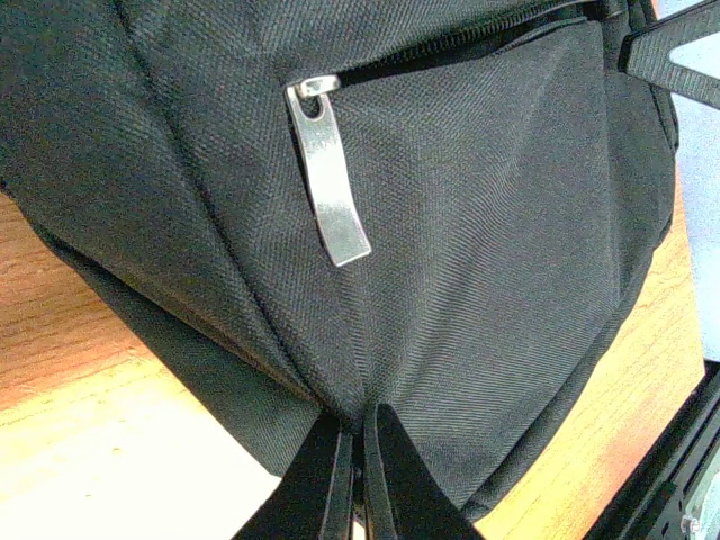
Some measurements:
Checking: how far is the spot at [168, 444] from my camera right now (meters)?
approximately 0.141 meters

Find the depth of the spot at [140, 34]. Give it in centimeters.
approximately 7.5 centimeters

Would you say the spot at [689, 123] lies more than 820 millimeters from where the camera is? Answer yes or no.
no

